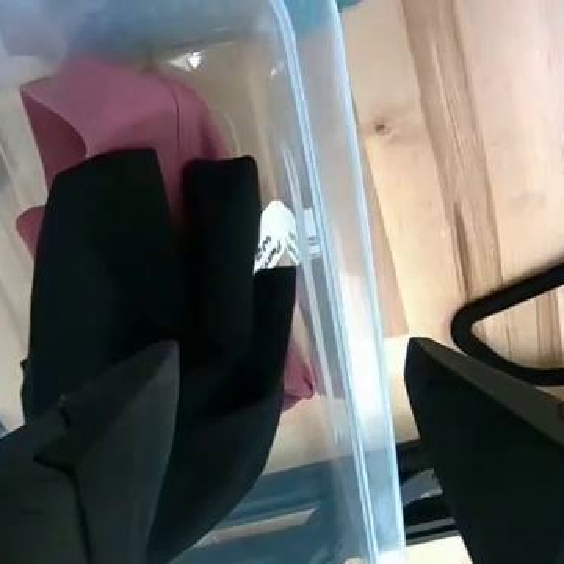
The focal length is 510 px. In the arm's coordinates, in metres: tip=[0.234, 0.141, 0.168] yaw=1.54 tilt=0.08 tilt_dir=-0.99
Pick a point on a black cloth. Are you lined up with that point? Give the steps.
Black cloth: at (155, 298)
Spot straight below the gripper: (299, 188)
Gap right in the image: about -0.052 m
Gap up in the image: about -0.020 m
Image right, in the arm's axes = (cos(yaw), sin(yaw)) = (cos(1.54), sin(1.54)) = (0.031, 1.000)
Image up, in the arm's axes = (-sin(yaw), cos(yaw)) = (-1.000, 0.031)
Move = gap right * image right + gap up * image up = -0.052 * (0.031, 1.000) + (-0.020) * (-1.000, 0.031) = (0.018, -0.053) m
New position = tip + move = (0.234, 0.141) + (0.018, -0.053) = (0.252, 0.088) m
Length of the move = sqrt(0.018^2 + (-0.053)^2) = 0.056 m
Lined up (within 0.02 m)? 0.056 >= 0.02, so no
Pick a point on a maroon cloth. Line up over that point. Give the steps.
Maroon cloth: at (110, 108)
Spot straight below the gripper: (299, 188)
Gap right in the image: about -0.073 m
Gap up in the image: about 0.044 m
Image right, in the arm's axes = (cos(yaw), sin(yaw)) = (cos(1.54), sin(1.54)) = (0.031, 1.000)
Image up, in the arm's axes = (-sin(yaw), cos(yaw)) = (-1.000, 0.031)
Move = gap right * image right + gap up * image up = -0.073 * (0.031, 1.000) + 0.044 * (-1.000, 0.031) = (-0.046, -0.072) m
New position = tip + move = (0.234, 0.141) + (-0.046, -0.072) = (0.188, 0.069) m
Length of the move = sqrt((-0.046)^2 + (-0.072)^2) = 0.085 m
Lined up before the move (within 0.02 m)? 0.085 >= 0.02, so no
